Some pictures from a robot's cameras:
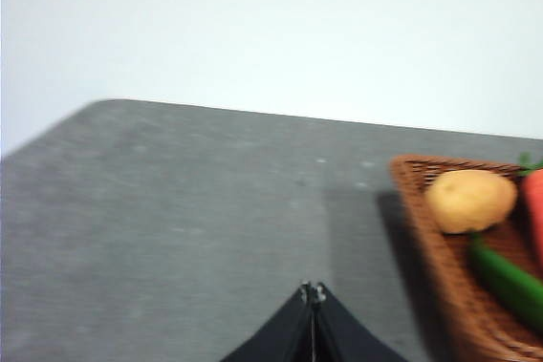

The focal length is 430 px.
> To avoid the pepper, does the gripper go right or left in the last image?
Left.
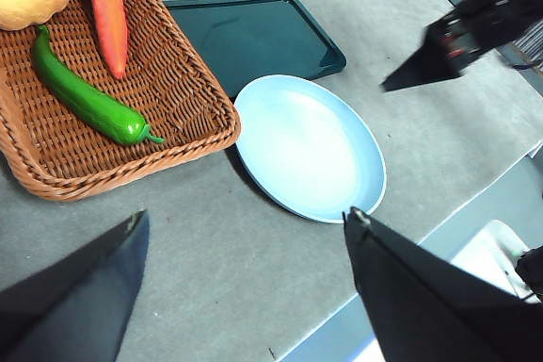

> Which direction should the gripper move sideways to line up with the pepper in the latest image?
Left.
